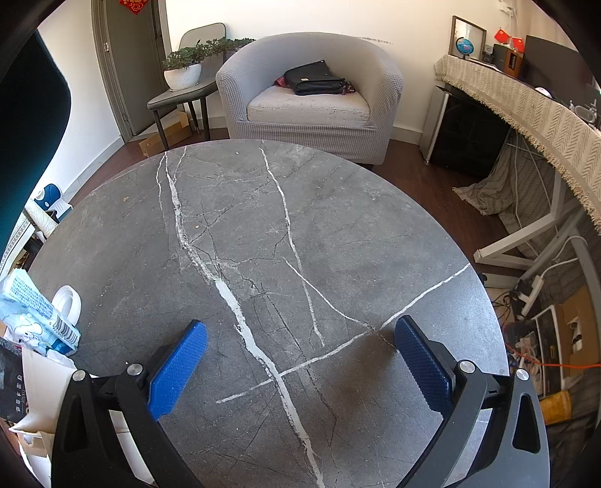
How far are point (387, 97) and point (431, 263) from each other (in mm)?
785

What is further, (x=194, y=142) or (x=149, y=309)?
(x=194, y=142)

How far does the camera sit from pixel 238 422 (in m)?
0.086

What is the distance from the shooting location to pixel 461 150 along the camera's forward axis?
3.284 ft

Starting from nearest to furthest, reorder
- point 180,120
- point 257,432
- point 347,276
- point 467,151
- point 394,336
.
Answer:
point 257,432, point 394,336, point 347,276, point 467,151, point 180,120

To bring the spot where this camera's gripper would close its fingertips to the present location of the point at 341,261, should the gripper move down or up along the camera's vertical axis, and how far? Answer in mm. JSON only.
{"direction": "up", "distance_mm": 32}

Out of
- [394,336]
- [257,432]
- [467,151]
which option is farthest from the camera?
[467,151]

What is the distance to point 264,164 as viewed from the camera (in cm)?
20.8

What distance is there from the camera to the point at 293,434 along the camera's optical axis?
0.273 ft

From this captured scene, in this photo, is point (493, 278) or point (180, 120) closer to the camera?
point (493, 278)

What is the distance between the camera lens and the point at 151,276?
135mm

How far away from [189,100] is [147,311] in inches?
46.90

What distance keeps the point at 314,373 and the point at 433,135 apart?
1.388 m

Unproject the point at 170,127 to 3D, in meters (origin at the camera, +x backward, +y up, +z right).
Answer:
(-1.321, 0.931, -0.952)

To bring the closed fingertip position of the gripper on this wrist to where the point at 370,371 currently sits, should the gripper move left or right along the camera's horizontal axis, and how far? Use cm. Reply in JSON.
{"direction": "right", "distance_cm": 3.4}

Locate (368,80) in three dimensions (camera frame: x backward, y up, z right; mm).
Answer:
(-723, 709, 281)

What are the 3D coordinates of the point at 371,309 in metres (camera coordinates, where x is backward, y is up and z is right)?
(-0.122, -0.031, 0.040)

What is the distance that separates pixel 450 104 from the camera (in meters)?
0.819

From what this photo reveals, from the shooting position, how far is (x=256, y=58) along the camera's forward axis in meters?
0.749

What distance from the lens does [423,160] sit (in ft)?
3.908

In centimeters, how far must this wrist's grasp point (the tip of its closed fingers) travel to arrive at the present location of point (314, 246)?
4.6

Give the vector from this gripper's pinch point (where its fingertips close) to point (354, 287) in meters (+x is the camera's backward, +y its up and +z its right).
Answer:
(-0.001, 0.017, 0.030)

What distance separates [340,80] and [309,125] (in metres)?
0.315

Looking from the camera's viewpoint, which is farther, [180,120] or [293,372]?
[180,120]

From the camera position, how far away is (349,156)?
903 millimetres

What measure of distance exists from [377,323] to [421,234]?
79 millimetres

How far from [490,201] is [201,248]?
4.506 feet
